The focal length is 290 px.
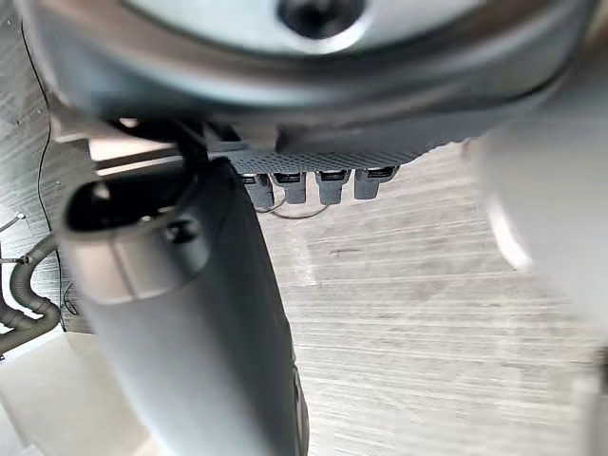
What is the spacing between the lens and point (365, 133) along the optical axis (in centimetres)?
5.7

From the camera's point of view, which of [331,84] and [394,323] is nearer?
[331,84]

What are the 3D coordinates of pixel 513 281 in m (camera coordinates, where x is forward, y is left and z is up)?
(0.609, -0.430, -0.102)

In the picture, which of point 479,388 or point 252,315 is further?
point 479,388

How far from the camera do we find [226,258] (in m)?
0.057

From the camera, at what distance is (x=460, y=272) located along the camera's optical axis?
0.644 meters

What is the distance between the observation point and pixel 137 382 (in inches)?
2.17

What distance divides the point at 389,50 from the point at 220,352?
60 mm

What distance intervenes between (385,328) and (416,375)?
151mm

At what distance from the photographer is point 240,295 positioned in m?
0.060

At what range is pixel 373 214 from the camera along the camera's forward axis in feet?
2.237

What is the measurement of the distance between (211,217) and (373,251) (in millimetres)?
678

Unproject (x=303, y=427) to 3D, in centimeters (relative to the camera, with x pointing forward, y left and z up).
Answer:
(9.8, 0.2, -6.6)

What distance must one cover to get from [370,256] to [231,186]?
0.677 meters

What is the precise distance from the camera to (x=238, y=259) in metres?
0.061

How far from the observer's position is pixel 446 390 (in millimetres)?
740

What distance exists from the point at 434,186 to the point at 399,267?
0.206 metres

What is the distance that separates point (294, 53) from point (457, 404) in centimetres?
91.9

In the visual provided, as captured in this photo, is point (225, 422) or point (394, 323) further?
point (394, 323)

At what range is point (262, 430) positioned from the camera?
2.74 inches

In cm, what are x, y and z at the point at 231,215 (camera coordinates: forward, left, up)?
(6.1, 1.7, 0.4)
